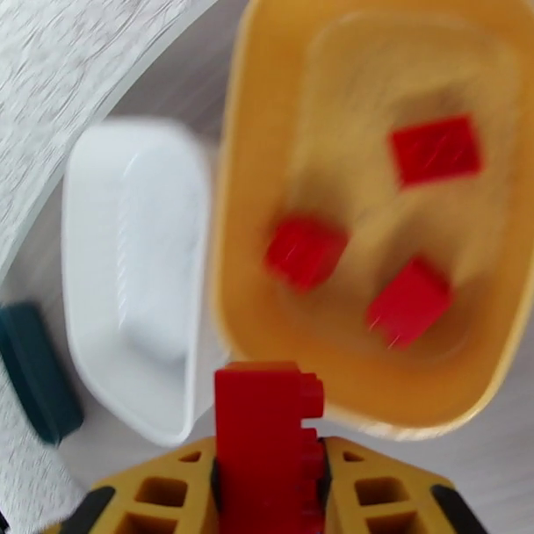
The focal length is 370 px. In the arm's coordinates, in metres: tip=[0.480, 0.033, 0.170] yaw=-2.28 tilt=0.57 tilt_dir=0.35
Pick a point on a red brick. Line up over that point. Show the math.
Red brick: pixel (268, 422)
Spot straight below the gripper: (286, 456)
Gap right in the image ~ 0.002 m
Gap up in the image ~ 0.020 m
Image right, in the arm's axes = (cos(yaw), sin(yaw)) = (cos(-2.28), sin(-2.28)) = (-0.651, -0.759)
Image up, in the arm's axes = (-sin(yaw), cos(yaw)) = (0.759, -0.651)
Move = gap right * image right + gap up * image up = 0.002 * (-0.651, -0.759) + 0.020 * (0.759, -0.651) = (0.014, -0.015) m
Target = tip + move = (0.480, 0.033) + (0.014, -0.015) = (0.494, 0.018) m
Distance to move = sqrt(0.014**2 + (-0.015)**2) = 0.021 m
Lined up before moving (within 0.02 m)? 0.021 >= 0.02, so no
